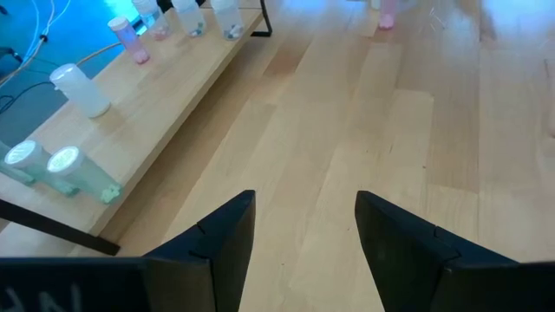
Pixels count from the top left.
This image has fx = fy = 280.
When the small pale bottle at pixel <70, 165> and the white cap at pixel <23, 155> are compared, the object farther from the robot's fingertips is the white cap.
The white bottle at pixel <70, 81> is out of line with the gripper, and to fix that it must be moved in the image to the right.
Looking at the image, the white bottle at pixel <70, 81> is positioned relative to the white cap at pixel <23, 155> in this vertical direction: up.
